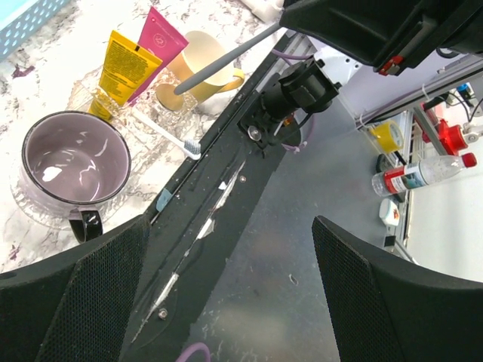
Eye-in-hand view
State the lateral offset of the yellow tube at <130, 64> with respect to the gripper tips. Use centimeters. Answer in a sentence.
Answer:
It comes to 9.8 centimetres left.
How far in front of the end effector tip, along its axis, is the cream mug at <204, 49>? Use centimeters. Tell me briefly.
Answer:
Close to 32.7 centimetres.
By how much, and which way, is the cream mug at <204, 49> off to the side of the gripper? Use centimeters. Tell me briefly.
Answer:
Should be 4.9 centimetres left.
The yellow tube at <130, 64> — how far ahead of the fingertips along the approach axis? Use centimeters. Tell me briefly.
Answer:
About 17.8 centimetres.
